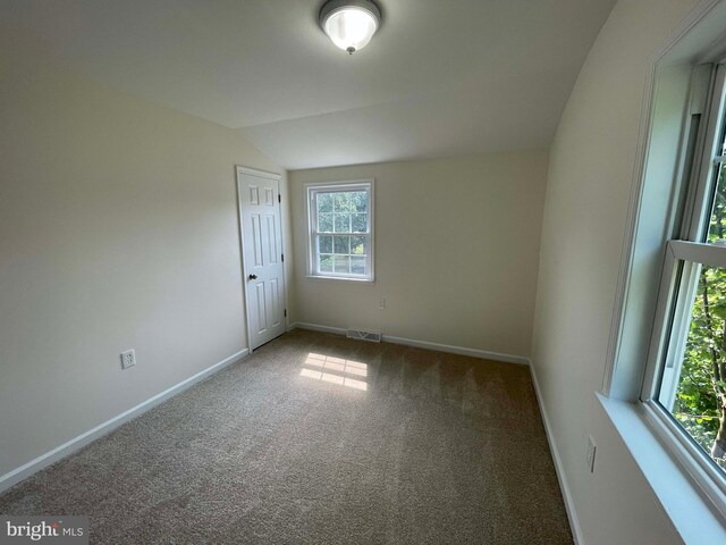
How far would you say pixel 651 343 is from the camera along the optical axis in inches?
40.7

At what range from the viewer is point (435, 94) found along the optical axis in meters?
2.18

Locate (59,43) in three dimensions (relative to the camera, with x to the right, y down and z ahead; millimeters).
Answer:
(-1692, -1275, 1597)

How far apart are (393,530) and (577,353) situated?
1282 millimetres

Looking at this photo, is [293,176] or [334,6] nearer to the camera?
[334,6]

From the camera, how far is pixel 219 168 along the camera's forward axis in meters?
2.79

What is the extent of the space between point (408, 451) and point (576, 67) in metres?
2.62

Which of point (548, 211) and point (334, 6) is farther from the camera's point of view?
point (548, 211)

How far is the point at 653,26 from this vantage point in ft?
3.12

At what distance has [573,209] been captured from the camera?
1737 millimetres

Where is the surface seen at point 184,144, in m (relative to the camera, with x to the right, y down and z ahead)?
(-1.54, -1.10, 2.46)

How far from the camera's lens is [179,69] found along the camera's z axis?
6.09 feet

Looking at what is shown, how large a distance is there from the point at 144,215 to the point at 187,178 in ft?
1.66

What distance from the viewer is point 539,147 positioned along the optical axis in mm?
2670

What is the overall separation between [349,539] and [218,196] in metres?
2.82

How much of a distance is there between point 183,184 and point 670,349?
319cm

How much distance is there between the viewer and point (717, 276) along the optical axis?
82 cm

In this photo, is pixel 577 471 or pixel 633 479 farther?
pixel 577 471

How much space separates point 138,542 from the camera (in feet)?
4.42

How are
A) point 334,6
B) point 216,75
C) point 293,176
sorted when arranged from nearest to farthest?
1. point 334,6
2. point 216,75
3. point 293,176

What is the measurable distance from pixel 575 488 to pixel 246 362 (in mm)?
2858

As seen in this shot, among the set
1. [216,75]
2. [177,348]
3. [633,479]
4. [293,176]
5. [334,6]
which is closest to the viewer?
[633,479]

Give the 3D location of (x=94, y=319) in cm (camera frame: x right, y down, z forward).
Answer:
(-184, 32, 196)
